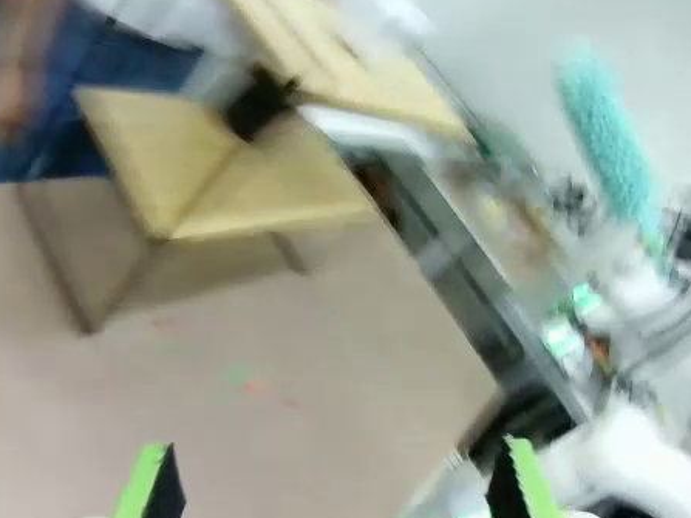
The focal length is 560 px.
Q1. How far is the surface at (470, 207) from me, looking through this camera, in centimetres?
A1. 210.2 cm.

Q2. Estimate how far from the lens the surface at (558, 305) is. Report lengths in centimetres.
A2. 244.7 cm.

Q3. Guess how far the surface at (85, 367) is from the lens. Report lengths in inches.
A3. 20.3 in.

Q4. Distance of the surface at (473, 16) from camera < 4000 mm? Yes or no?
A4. Yes.

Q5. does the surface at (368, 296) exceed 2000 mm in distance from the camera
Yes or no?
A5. No.

